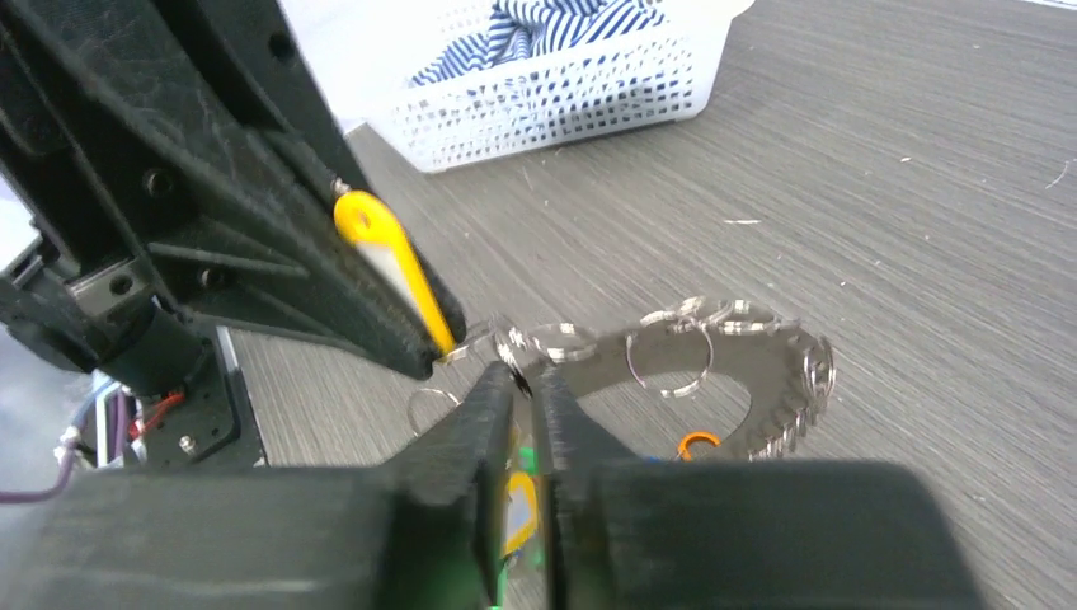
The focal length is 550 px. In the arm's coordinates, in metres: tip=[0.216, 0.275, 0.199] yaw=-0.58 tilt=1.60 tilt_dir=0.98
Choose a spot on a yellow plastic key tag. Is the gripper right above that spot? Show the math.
Yellow plastic key tag: at (368, 225)
Spot straight below the gripper: (619, 572)
Error right in the image ≈ -0.020 m
Error up in the image ≈ 0.010 m
Image right, in the arm's axes = (cos(yaw), sin(yaw)) = (cos(-0.58), sin(-0.58)) = (0.836, -0.548)
Image up, in the arm's axes = (-sin(yaw), cos(yaw)) = (0.548, 0.836)
Move = error right × image right + error up × image up = -0.020 × (0.836, -0.548) + 0.010 × (0.548, 0.836) = (-0.011, 0.019) m
New position = tip + move = (0.216, 0.275) + (-0.011, 0.019) = (0.205, 0.294) m
Distance to move = √((-0.011)² + 0.019²) = 0.022 m
Lined up (within 0.02 m)? 0.022 ≥ 0.02, so no
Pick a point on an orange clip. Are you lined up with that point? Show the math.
Orange clip: at (701, 437)
Spot straight below the gripper: (619, 572)
Error right in the image ≈ 0.054 m
Error up in the image ≈ 0.064 m
Image right, in the arm's axes = (cos(yaw), sin(yaw)) = (cos(-0.58), sin(-0.58)) = (0.836, -0.548)
Image up, in the arm's axes = (-sin(yaw), cos(yaw)) = (0.548, 0.836)
Move = error right × image right + error up × image up = 0.054 × (0.836, -0.548) + 0.064 × (0.548, 0.836) = (0.080, 0.024) m
New position = tip + move = (0.216, 0.275) + (0.080, 0.024) = (0.296, 0.299) m
Distance to move = √(0.080² + 0.024²) = 0.084 m
Lined up (within 0.02 m)? 0.084 ≥ 0.02, so no
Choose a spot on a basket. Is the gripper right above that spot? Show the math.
Basket: at (622, 83)
Spot straight below the gripper: (619, 572)
Error right in the image ≈ 0.052 m
Error up in the image ≈ 0.339 m
Image right, in the arm's axes = (cos(yaw), sin(yaw)) = (cos(-0.58), sin(-0.58)) = (0.836, -0.548)
Image up, in the arm's axes = (-sin(yaw), cos(yaw)) = (0.548, 0.836)
Move = error right × image right + error up × image up = 0.052 × (0.836, -0.548) + 0.339 × (0.548, 0.836) = (0.229, 0.255) m
New position = tip + move = (0.216, 0.275) + (0.229, 0.255) = (0.445, 0.530) m
Distance to move = √(0.229² + 0.255²) = 0.343 m
Lined up (within 0.02 m)? 0.343 ≥ 0.02, so no
